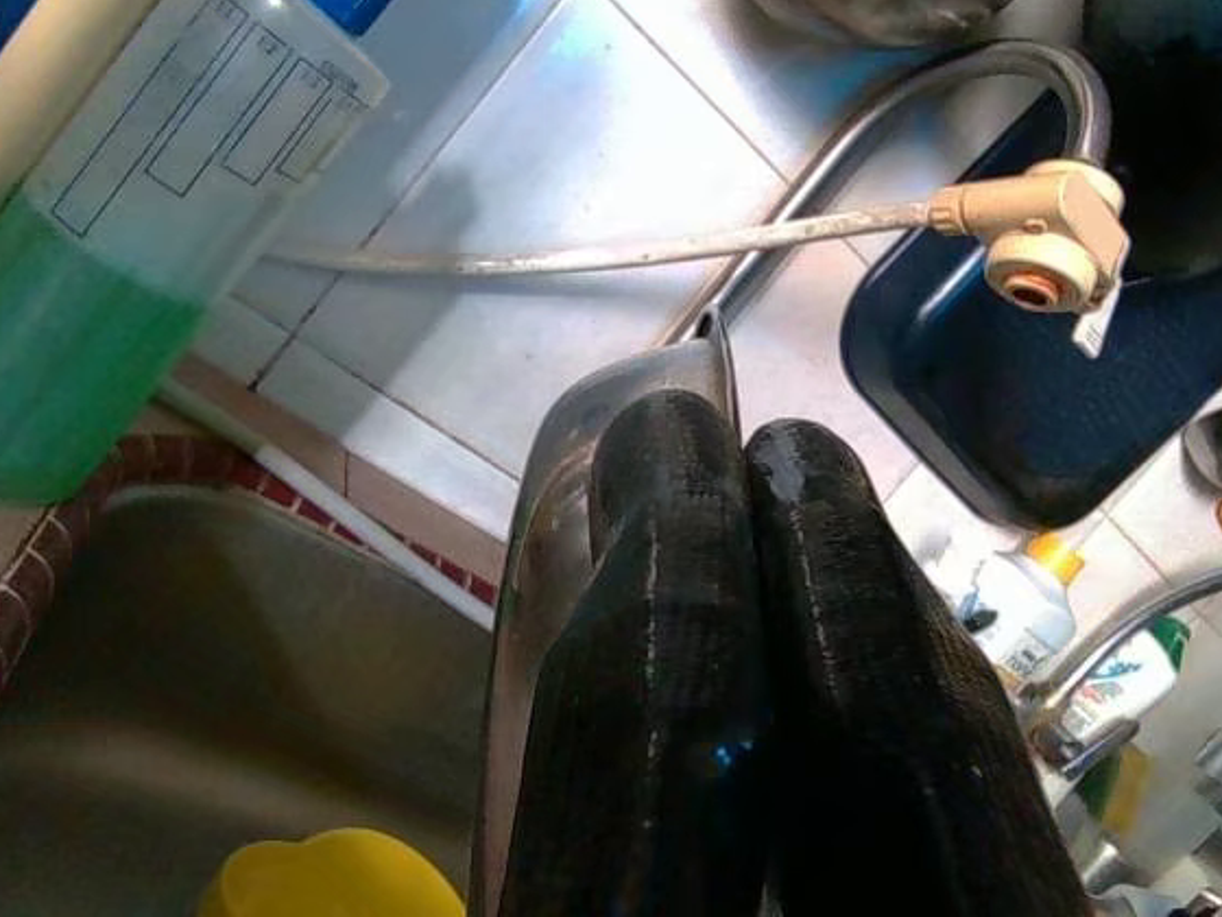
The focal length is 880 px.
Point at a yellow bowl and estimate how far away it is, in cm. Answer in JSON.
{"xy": [343, 872], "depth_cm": 37.5}
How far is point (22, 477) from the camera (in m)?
0.251
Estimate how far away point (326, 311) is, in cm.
43.5
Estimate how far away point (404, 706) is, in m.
0.423
